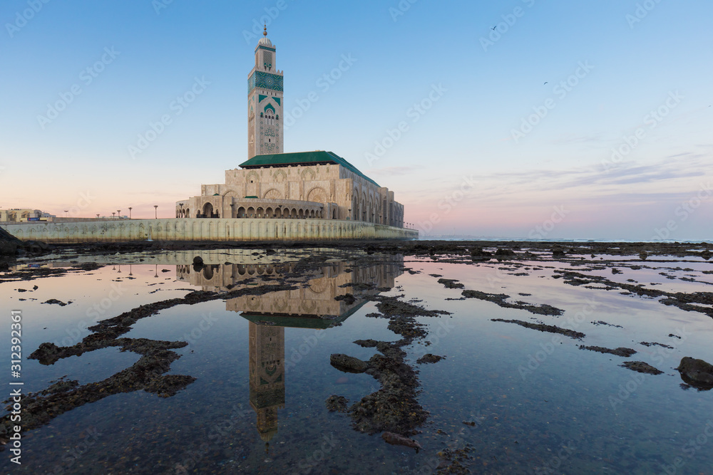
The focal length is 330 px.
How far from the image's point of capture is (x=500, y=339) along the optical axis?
5754 millimetres

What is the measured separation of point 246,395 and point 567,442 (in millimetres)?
3172

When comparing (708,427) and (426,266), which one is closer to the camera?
(708,427)

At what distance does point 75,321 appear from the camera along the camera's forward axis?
6.73 m

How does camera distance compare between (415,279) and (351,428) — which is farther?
(415,279)

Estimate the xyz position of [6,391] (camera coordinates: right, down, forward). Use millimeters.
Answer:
(-4001, 1762, 3795)

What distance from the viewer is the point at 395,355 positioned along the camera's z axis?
16.4 feet

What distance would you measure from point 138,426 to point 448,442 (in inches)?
111

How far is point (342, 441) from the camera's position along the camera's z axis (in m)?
2.89

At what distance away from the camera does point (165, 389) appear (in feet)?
12.6

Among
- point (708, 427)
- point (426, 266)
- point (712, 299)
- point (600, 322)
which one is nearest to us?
point (708, 427)

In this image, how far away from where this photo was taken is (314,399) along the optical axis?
12.0ft

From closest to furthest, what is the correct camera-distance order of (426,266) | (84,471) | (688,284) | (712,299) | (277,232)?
(84,471), (712,299), (688,284), (426,266), (277,232)

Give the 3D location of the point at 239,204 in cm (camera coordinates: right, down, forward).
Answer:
(-2161, -604, 6112)

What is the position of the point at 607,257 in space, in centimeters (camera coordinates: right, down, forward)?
(1958, 156, 2584)

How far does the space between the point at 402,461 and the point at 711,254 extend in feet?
133

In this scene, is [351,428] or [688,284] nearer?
[351,428]

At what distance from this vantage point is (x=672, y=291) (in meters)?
10.7

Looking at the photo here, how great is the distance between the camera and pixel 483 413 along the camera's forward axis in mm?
3354

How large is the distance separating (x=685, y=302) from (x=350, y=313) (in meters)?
9.07

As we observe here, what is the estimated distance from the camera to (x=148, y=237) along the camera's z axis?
47938 mm

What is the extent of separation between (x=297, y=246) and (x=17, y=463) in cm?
3601

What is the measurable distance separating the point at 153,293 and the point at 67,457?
7897 mm
